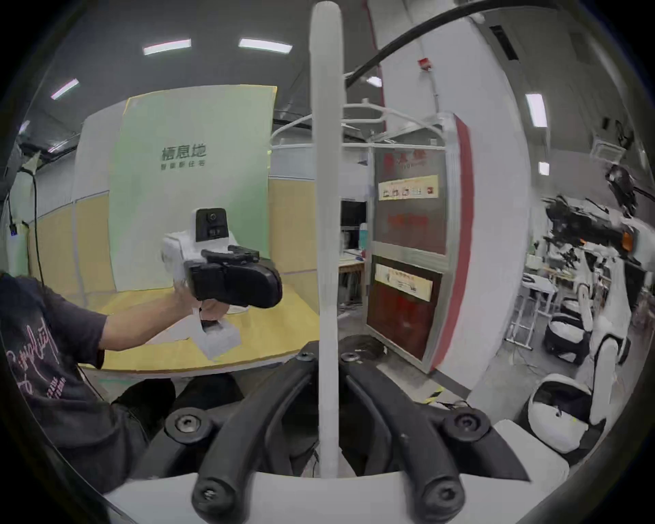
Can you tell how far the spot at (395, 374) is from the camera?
approximately 123.6 cm
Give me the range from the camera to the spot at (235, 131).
approximately 97.0 cm
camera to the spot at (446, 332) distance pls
approximately 93.8 cm
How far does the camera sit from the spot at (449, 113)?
approximately 66.2 cm
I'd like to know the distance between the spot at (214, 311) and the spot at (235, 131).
approximately 123.9 cm
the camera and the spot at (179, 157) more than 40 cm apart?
yes
